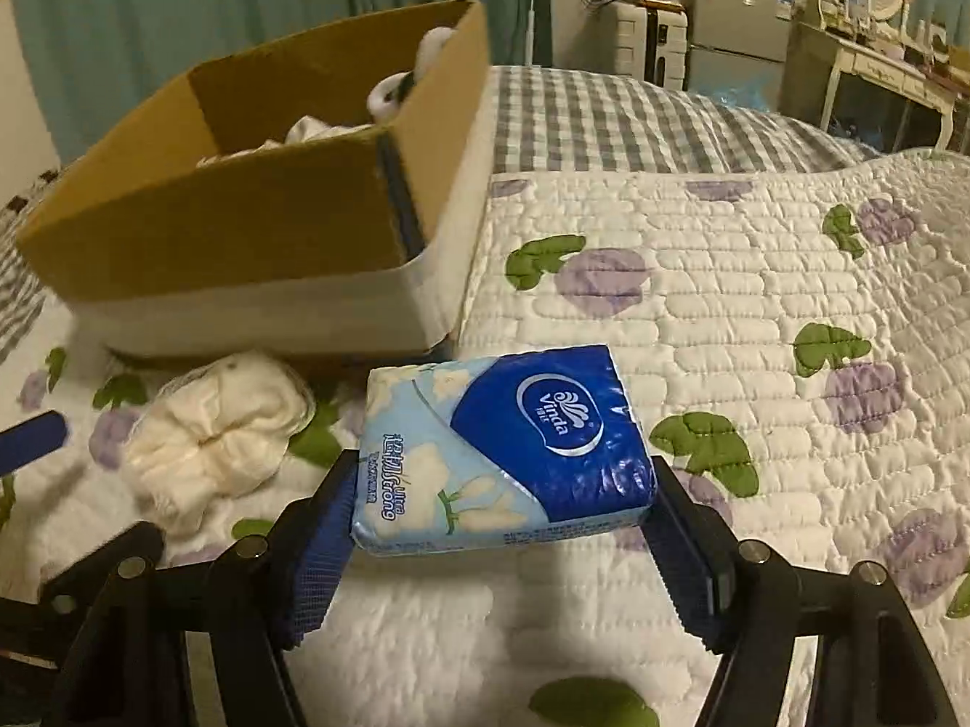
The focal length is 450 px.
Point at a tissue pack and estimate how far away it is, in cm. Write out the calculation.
Position in the image: (510, 448)
Edge pixels: (359, 466), (640, 435)
Size in pixels = √((640 − 359)² + (466 − 435)²) = 283 px
Actual size ≈ 6.8 cm
Depth = focal length × actual size / size in pixels = 450 × 6.8 / 283 = 10.8 cm
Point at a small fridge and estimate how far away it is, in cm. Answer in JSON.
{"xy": [740, 32], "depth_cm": 115.8}
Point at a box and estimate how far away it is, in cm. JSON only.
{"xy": [320, 248], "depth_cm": 11.9}
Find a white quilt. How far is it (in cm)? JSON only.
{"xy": [881, 323], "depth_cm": 17.1}
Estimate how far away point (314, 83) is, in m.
0.239
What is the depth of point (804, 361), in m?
0.174
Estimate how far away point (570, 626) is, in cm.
12.3
